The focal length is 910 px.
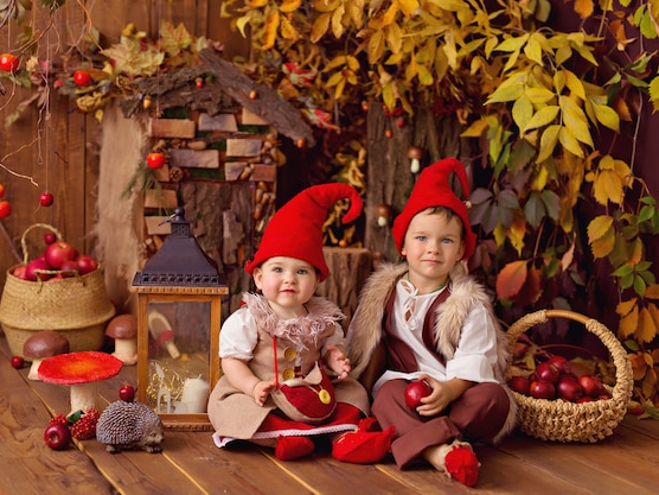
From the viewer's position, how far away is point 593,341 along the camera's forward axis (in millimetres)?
3234

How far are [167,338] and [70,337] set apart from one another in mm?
875

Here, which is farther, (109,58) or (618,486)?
(109,58)

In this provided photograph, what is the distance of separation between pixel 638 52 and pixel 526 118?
517 mm

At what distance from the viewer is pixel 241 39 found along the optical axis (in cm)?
377

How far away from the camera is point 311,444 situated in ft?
7.86

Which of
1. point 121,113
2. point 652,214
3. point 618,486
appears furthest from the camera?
point 121,113

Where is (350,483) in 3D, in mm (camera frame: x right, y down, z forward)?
(51, 576, 2227)

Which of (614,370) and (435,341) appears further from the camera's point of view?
(614,370)

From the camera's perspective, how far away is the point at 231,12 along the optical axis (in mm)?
3746

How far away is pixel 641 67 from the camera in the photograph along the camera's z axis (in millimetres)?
2876

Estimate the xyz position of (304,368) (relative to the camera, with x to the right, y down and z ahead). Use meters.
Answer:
(-0.07, 0.33, 2.52)

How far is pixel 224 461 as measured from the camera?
235cm

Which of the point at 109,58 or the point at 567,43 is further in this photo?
the point at 109,58

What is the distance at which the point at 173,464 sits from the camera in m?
2.30

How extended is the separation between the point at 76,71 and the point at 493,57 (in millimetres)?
1532

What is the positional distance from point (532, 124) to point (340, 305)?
96 centimetres

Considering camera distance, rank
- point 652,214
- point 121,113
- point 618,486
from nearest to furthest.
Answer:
point 618,486, point 652,214, point 121,113

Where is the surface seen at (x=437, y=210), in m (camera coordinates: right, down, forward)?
(0.31, -0.10, 2.59)

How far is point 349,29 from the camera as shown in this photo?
3498 millimetres

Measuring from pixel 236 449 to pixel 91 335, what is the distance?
1117mm

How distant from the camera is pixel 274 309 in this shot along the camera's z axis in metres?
2.52

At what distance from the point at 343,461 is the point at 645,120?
1.52 meters
